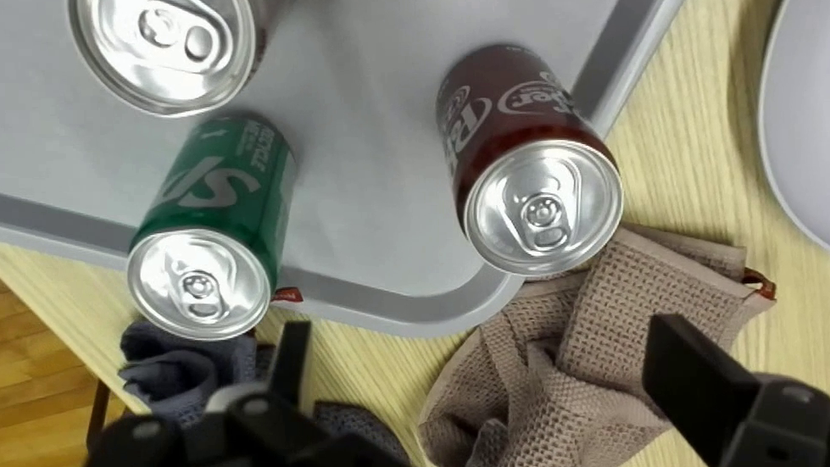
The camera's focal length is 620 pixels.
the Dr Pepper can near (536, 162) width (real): 2 inches.
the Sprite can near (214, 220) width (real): 2 inches.
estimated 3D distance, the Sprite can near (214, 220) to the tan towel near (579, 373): 8 inches.
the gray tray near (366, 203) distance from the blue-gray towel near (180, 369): 6 inches.
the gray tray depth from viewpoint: 13 inches.
